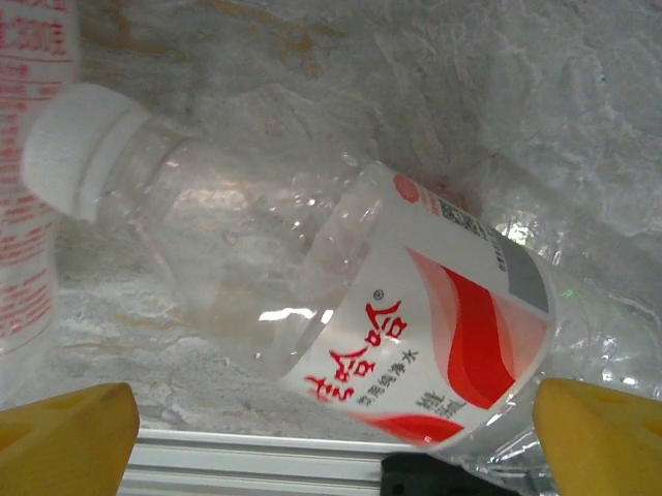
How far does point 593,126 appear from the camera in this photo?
0.117 m

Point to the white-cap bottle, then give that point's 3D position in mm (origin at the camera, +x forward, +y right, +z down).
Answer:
(340, 310), at (86, 2, 13)

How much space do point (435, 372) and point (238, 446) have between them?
0.179 meters

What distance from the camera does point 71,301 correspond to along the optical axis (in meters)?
0.173

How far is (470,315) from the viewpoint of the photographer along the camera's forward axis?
0.087m

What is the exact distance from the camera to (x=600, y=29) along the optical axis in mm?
104

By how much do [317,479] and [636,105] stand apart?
0.238m

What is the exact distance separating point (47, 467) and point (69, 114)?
0.234 feet

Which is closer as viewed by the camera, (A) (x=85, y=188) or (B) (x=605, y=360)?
(A) (x=85, y=188)

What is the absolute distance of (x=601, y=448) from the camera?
7.3cm

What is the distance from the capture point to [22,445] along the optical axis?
6.4 cm

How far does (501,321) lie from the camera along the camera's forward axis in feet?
0.290

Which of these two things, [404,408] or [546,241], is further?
[546,241]

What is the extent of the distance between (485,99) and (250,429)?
0.628ft

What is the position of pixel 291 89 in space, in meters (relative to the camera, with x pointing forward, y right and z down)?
(0.118, -0.012, -0.047)

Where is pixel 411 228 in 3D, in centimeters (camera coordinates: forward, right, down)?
(8.9, 1.7, -0.4)

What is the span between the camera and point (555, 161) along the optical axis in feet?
0.403

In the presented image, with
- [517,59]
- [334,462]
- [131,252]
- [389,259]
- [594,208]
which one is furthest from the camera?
[334,462]
